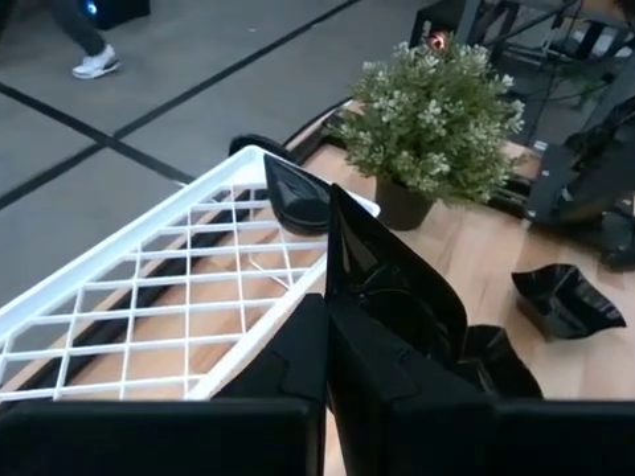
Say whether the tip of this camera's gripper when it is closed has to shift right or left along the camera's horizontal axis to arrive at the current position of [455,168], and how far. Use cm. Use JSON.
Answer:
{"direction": "right", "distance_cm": 13.3}

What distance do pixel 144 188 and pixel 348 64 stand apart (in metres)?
1.572

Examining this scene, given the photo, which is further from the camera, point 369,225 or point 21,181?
point 21,181

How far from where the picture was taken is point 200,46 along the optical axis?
8.959 ft

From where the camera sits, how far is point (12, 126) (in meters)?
1.979

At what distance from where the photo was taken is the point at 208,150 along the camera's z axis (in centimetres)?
199.0

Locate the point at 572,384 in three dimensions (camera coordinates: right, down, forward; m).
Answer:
(0.245, 0.141, 0.428)

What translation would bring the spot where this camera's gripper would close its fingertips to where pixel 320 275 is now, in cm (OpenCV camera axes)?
(0.0, 0.6, 18.8)

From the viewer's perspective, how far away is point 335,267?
0.389ft

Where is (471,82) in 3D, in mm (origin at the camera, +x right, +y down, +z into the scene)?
(143, -145, 410)

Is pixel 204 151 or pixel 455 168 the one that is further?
pixel 204 151

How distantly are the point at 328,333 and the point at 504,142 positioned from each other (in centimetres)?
39.6

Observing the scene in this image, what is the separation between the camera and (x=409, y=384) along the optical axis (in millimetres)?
63

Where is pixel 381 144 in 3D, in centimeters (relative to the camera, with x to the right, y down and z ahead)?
(6.4, -9.5, 44.3)

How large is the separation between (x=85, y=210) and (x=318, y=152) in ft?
4.417

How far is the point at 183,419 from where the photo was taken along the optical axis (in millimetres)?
34

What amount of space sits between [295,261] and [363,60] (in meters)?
2.707

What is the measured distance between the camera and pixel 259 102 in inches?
91.38

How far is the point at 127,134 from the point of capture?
6.623 feet

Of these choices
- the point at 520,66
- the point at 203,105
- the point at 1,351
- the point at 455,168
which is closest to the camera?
the point at 1,351

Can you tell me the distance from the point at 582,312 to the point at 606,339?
0.048 meters

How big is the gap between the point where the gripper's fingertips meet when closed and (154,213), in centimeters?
24.9

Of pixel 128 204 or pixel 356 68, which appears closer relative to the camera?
pixel 128 204

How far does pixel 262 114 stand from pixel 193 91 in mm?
446

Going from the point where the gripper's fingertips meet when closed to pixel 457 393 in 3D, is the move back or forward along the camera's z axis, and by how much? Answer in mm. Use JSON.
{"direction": "back", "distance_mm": 49}

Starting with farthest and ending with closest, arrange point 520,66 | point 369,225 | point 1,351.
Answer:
point 520,66
point 1,351
point 369,225

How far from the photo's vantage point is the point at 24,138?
1923mm
